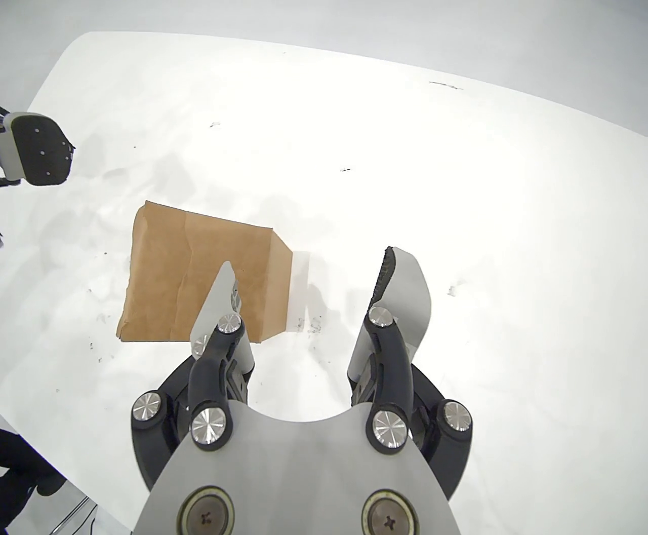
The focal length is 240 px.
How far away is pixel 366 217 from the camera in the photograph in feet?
0.807

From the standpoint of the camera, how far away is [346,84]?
277 mm

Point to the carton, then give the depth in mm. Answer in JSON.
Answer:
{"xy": [202, 274], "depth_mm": 171}

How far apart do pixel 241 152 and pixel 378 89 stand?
0.175 meters

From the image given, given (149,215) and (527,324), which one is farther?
(527,324)

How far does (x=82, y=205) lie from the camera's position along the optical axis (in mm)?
316

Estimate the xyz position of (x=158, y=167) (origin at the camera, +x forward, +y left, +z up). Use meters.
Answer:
(0.303, 0.184, 0.116)

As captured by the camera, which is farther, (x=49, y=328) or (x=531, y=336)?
(x=49, y=328)

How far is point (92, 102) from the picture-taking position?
13.83 inches

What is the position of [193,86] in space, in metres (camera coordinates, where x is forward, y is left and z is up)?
(0.319, 0.151, 0.234)

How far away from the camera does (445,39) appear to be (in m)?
0.292

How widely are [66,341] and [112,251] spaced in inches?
4.77

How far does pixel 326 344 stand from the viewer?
0.231m

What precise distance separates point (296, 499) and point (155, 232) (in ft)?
0.548

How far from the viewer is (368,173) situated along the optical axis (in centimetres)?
25.4

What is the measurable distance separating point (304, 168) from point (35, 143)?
230 mm

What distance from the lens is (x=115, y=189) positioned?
310 mm

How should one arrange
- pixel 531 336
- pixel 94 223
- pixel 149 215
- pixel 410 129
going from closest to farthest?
pixel 149 215 < pixel 531 336 < pixel 410 129 < pixel 94 223
